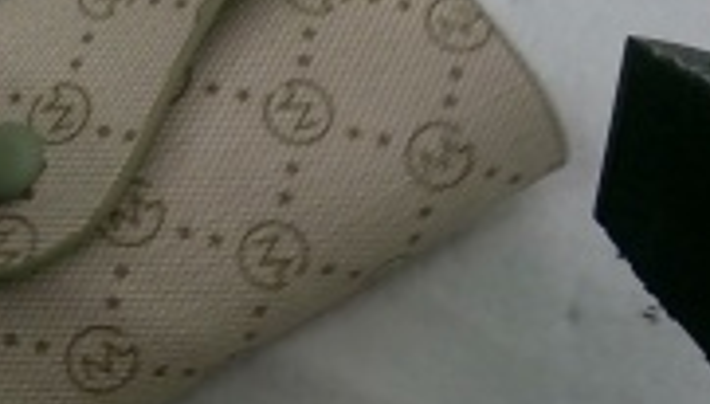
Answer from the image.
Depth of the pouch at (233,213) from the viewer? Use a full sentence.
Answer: The camera is separated from the pouch at (233,213) by 103 millimetres.
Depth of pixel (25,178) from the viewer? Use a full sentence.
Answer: The camera is separated from pixel (25,178) by 94 millimetres.
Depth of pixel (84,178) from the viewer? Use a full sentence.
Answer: The camera is separated from pixel (84,178) by 95 millimetres.
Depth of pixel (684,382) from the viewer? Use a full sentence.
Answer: The camera is separated from pixel (684,382) by 119 millimetres.
